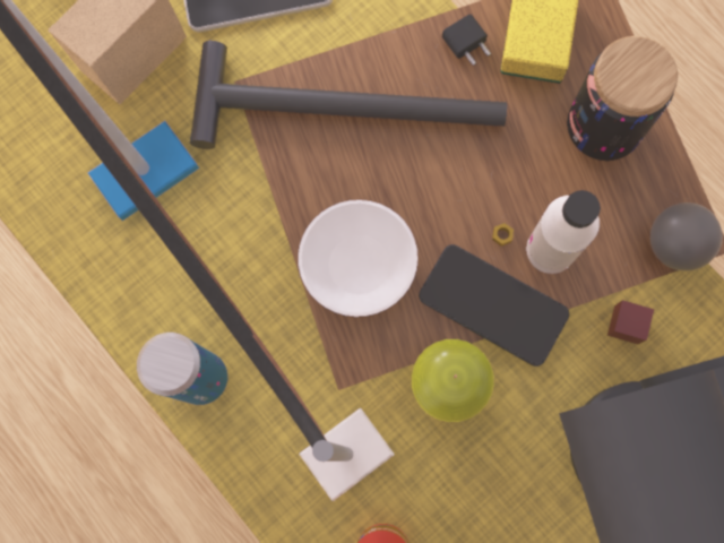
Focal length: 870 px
The range from the camera to the box at (119, 41) is 0.843 m.
The bowl at (358, 258) appears at a camera distance of 0.873 m.
Measured point to point, the spot at (442, 498) and the box at (119, 41) are 0.538 m apart.
The distance from the camera to the phone at (494, 304) is 0.853 m.
